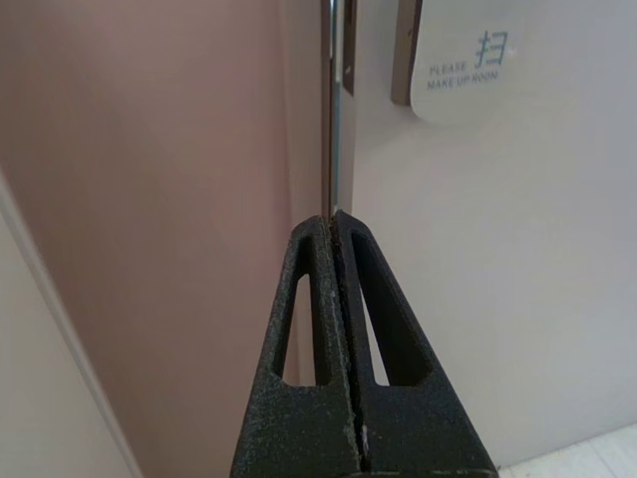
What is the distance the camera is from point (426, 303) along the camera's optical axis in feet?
2.16

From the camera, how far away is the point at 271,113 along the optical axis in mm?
507

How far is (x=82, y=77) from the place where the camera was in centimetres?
43.7

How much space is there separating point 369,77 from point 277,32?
0.307 ft

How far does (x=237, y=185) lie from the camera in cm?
54.6

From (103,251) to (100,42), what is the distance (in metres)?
0.22

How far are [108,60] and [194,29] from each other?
80 mm

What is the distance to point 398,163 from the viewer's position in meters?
0.51

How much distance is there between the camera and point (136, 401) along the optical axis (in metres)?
0.70

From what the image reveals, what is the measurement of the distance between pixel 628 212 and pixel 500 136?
0.847 feet

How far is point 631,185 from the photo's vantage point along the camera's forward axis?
25.09 inches

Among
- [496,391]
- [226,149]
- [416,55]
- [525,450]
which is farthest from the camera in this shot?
[525,450]

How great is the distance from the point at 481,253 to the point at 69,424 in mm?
487

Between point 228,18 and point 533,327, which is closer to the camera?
point 228,18

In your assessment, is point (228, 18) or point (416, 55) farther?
point (228, 18)

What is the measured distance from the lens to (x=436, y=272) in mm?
627

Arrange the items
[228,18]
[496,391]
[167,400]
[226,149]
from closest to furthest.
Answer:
1. [228,18]
2. [226,149]
3. [167,400]
4. [496,391]

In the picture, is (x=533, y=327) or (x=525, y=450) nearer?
(x=533, y=327)

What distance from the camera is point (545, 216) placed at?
623 millimetres

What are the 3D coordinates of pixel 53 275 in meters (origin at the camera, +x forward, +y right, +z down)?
(0.540, -0.295, 0.040)

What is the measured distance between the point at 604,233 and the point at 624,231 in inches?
1.27

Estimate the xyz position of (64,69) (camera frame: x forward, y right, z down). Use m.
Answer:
(0.428, -0.221, -0.148)

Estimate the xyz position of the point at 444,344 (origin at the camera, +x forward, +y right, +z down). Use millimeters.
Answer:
(722, 177, 149)
